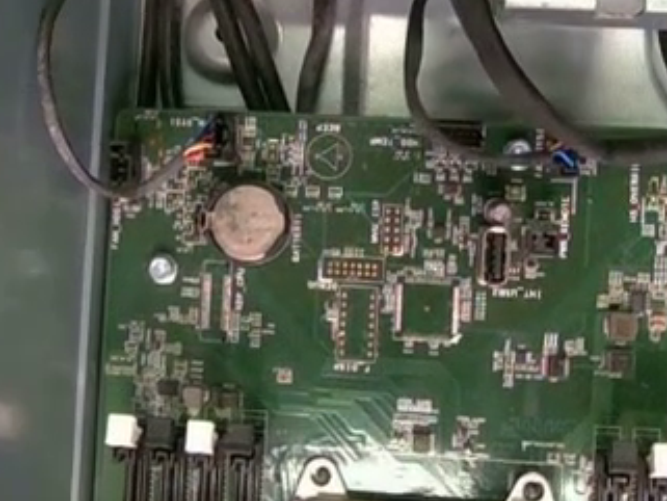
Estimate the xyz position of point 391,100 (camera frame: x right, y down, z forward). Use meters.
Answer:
(0.017, -0.043, 0.233)

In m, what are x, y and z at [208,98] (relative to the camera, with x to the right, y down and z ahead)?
(-0.037, -0.045, 0.243)

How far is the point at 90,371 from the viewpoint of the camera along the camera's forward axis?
0.229 m

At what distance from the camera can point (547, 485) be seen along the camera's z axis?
0.216 meters

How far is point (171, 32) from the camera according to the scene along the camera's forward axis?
24.1 centimetres

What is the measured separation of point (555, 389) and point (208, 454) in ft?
0.300

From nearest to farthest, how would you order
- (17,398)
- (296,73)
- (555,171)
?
(17,398) → (555,171) → (296,73)

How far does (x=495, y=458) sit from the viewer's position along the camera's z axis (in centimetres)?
21.9

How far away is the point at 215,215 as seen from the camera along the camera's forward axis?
0.220m

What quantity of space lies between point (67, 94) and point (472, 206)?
0.107 meters

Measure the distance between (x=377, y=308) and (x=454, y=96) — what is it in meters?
0.064

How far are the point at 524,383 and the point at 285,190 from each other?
8.2cm

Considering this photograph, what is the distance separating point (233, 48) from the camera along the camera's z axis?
233mm

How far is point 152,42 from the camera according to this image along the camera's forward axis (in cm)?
23.9

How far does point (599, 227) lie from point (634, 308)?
0.075 ft

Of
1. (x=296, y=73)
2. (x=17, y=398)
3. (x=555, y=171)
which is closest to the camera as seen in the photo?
(x=17, y=398)

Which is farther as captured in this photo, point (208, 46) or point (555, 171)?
point (208, 46)

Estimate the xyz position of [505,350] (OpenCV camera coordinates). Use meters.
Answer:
(0.046, 0.026, 0.218)

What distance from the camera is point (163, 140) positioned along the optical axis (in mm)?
227

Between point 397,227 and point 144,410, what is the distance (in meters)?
0.085

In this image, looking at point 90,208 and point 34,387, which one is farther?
point 90,208

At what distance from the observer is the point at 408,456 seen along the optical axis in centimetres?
22.2

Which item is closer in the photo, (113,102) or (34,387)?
(34,387)
